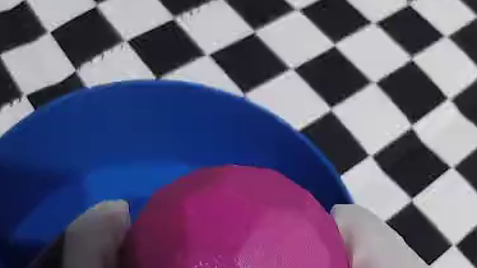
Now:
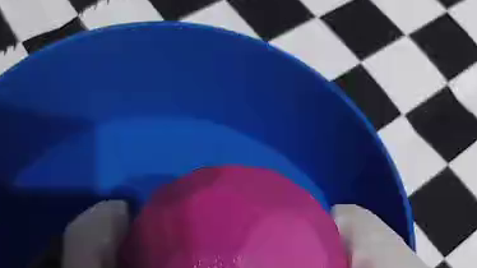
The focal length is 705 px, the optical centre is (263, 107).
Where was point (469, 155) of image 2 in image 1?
[432, 190]
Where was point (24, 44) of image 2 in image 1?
[29, 97]
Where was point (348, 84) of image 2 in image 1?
[320, 130]
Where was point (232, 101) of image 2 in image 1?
[214, 148]
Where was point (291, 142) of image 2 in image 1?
hidden
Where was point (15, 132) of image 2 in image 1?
[24, 177]
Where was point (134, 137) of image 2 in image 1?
[128, 180]
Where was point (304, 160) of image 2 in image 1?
hidden
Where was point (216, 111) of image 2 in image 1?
[200, 157]
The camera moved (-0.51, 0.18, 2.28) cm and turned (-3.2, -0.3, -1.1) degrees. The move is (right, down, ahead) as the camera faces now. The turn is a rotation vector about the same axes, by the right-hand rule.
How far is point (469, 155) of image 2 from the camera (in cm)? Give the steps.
Same point in image 1: (432, 190)
Lens distortion: too large to triangulate
Depth: about 19.5 cm
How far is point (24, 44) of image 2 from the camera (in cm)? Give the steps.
Same point in image 1: (29, 97)
Lens distortion: too large to triangulate
Depth: about 19.5 cm
